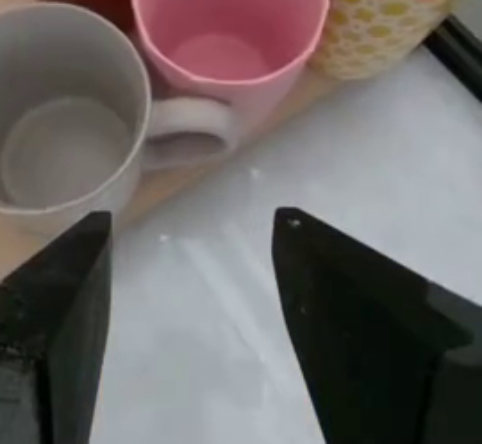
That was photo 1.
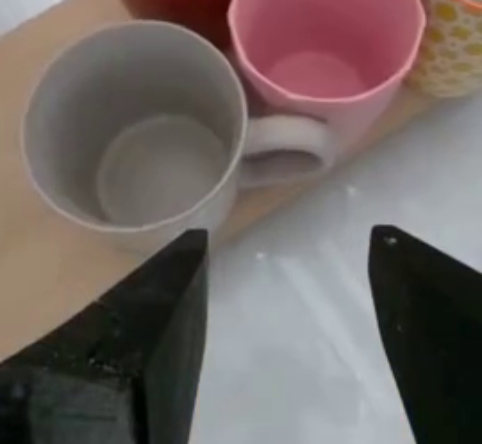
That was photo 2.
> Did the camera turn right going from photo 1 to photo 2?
no
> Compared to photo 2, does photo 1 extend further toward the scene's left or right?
right
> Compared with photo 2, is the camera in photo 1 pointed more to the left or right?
right
